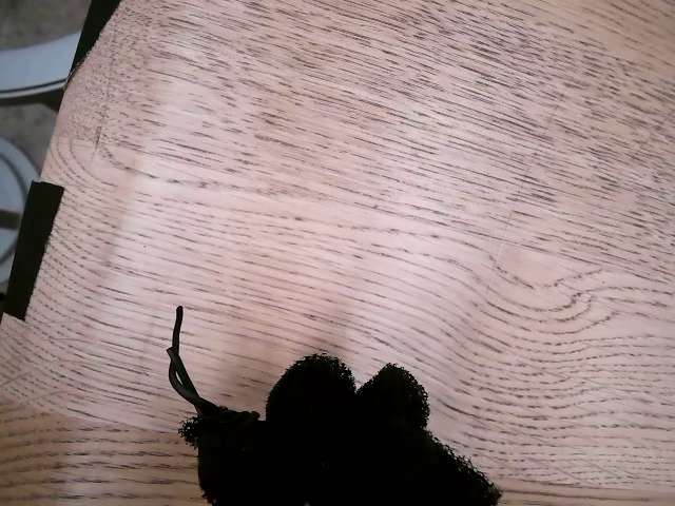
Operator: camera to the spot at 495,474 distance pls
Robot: 6.3 in.
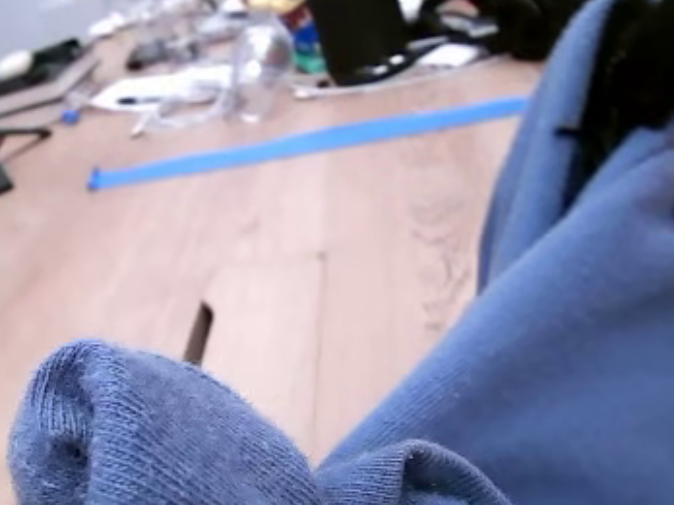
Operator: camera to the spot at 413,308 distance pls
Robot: 15.2 in.
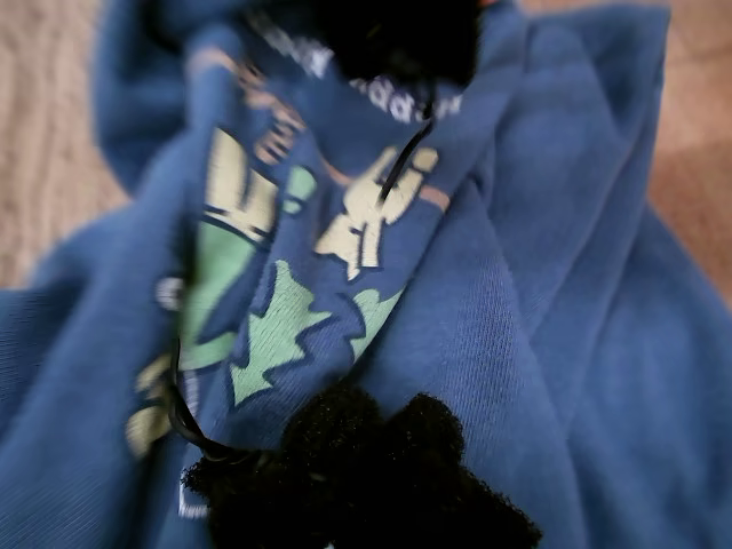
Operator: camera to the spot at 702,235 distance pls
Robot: 6.8 in.
